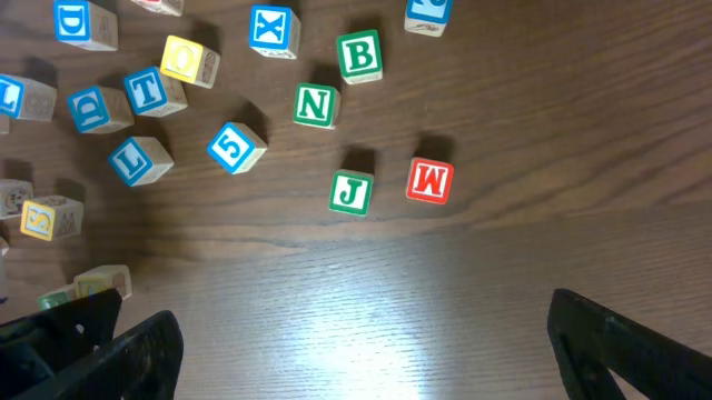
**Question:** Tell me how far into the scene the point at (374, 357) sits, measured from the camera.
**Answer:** 32.5 cm

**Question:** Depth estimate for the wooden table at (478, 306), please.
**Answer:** 30.9 cm

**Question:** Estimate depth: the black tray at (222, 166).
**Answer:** black tray not found

